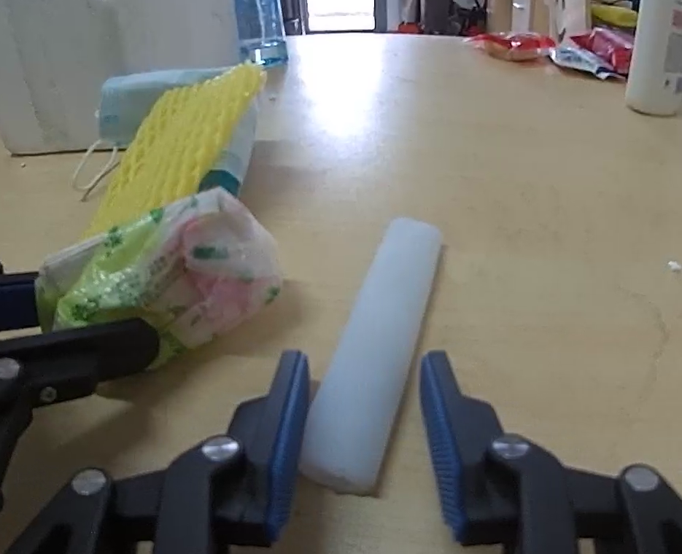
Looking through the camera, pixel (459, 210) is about 198 millimetres away.
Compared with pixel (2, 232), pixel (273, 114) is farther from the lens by 84 millimetres.
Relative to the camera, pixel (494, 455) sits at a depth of 76 millimetres.
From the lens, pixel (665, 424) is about 108 millimetres away.
